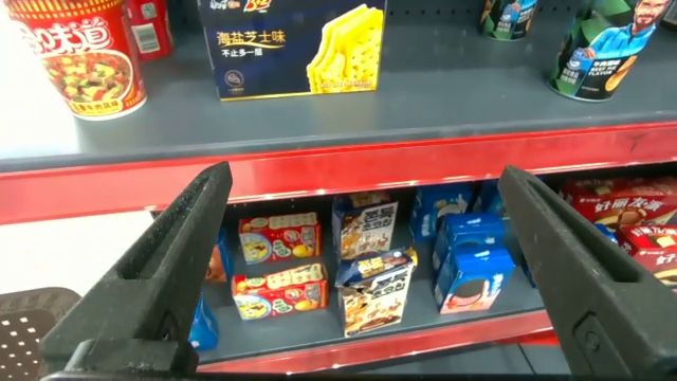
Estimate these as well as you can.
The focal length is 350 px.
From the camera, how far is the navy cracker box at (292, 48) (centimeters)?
~30.8 centimeters
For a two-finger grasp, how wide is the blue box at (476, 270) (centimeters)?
~11.7 centimeters
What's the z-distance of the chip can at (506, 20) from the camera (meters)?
~0.454 meters
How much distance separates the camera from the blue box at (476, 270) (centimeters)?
~53.2 centimeters
